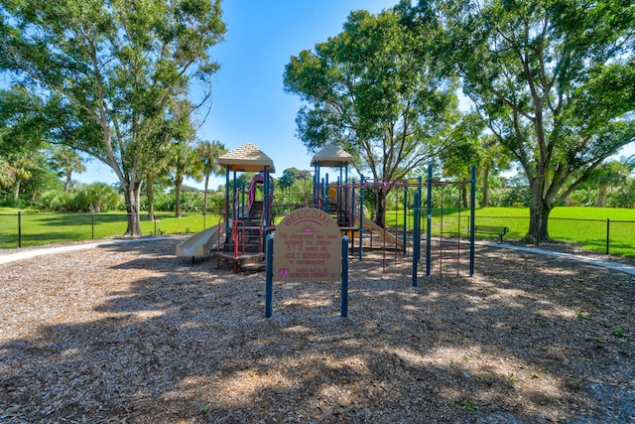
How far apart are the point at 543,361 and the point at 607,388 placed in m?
0.60

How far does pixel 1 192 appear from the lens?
45.2 meters

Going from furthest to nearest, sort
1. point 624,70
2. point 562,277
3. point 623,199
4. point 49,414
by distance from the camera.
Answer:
point 623,199, point 624,70, point 562,277, point 49,414

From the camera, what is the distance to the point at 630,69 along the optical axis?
959cm

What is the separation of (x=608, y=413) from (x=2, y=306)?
28.0ft

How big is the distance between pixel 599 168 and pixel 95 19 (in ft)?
76.4

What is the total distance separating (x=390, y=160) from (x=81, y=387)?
18.9 meters

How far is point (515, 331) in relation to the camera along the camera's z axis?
15.3 ft

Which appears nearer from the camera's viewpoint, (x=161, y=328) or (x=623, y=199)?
(x=161, y=328)

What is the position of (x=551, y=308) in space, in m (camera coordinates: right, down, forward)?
(4.32, 1.78, 5.75)

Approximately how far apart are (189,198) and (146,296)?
46283 mm

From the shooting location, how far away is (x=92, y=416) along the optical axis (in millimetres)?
2652

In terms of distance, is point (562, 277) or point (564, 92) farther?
point (564, 92)

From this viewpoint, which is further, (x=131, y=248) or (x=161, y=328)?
(x=131, y=248)

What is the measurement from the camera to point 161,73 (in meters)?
15.0

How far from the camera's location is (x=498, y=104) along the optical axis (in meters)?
15.0

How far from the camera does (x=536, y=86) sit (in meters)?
15.2

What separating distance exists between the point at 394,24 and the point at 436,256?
11782 mm

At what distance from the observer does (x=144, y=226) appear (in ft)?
78.6

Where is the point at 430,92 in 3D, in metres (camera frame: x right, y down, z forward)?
(5.95, -6.29, 16.42)

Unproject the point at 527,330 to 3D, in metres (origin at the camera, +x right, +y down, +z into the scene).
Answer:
(3.18, 1.79, 4.71)

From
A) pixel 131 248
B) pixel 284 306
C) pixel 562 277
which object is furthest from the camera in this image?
pixel 131 248

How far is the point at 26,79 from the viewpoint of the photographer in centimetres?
1352
